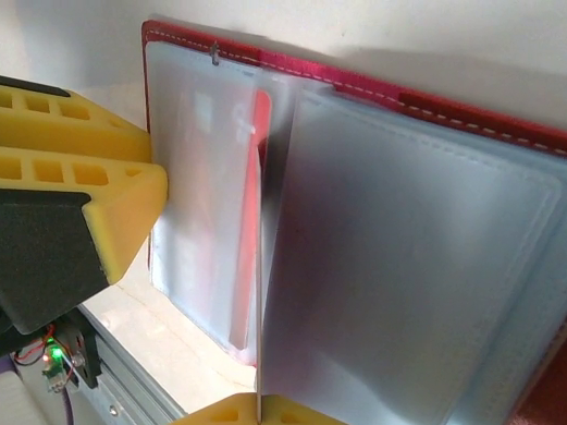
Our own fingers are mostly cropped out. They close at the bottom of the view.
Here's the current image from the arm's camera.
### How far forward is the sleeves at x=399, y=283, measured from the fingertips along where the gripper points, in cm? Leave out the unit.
1.8

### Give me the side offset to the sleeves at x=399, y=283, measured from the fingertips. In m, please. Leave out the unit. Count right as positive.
+0.032

